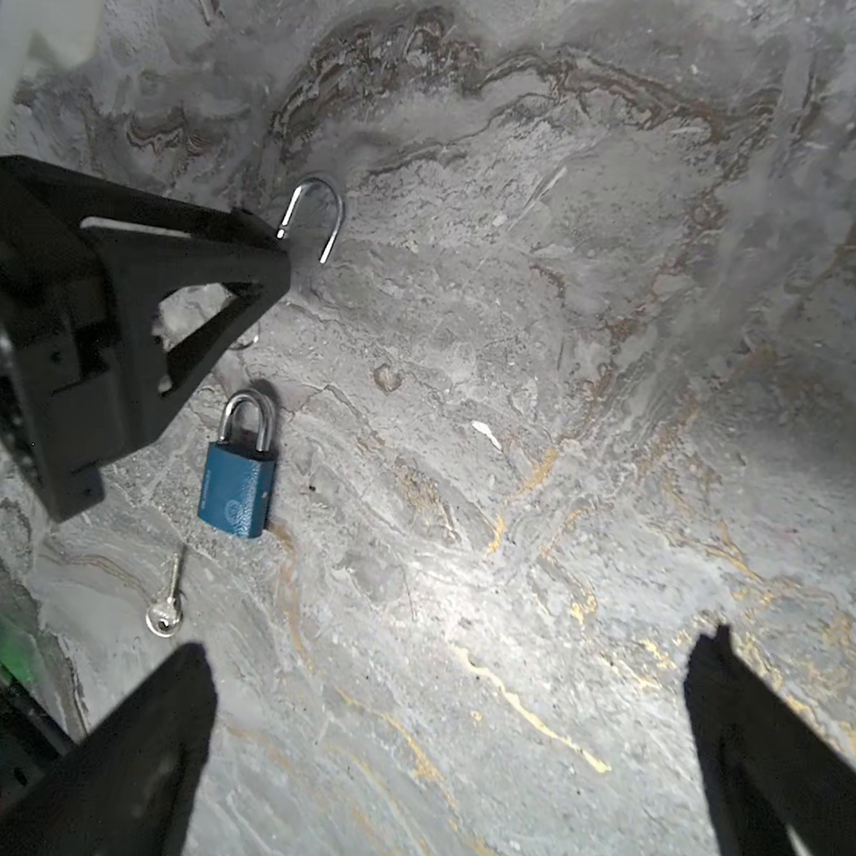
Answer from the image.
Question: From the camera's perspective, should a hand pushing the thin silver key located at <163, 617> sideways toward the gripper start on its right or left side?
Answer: left

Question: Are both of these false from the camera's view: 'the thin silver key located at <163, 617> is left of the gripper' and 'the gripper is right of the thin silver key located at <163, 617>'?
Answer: no

